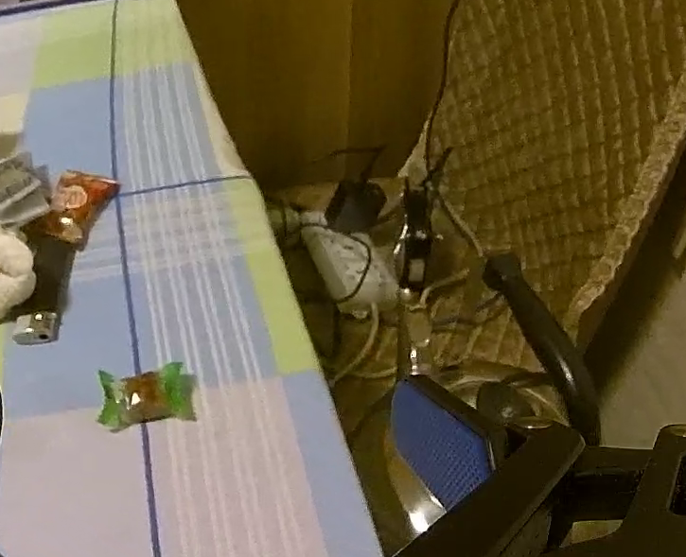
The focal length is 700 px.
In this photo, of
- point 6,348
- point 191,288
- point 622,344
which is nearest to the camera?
point 6,348

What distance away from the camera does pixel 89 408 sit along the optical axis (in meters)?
0.342

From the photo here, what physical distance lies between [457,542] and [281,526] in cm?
24.8

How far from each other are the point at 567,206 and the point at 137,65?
0.480m

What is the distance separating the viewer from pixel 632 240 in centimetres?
66.6

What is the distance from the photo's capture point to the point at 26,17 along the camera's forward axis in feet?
2.205

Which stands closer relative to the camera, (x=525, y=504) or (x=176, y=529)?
(x=525, y=504)

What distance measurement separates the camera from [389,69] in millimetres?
1029

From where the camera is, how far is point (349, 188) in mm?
860

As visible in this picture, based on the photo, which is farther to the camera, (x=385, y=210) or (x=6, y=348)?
(x=385, y=210)

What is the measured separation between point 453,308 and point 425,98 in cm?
39.0

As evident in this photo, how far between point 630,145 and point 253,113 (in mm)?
551

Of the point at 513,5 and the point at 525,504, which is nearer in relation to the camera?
the point at 525,504

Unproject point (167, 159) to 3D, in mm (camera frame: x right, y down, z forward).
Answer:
(-126, -86, 498)

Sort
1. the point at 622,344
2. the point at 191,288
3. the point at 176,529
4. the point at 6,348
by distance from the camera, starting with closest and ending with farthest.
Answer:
the point at 176,529, the point at 6,348, the point at 191,288, the point at 622,344

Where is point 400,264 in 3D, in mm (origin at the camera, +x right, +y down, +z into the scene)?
(67, -16, 825)

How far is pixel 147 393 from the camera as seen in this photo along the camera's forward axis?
335mm

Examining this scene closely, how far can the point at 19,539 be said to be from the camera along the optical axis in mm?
284

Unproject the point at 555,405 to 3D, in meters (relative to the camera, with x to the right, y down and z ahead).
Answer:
(0.163, 0.096, 0.516)

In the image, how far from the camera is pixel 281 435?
339 millimetres

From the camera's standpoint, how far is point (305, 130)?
1047 mm

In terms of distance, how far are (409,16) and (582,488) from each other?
982 mm

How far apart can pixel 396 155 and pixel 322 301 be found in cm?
41.0
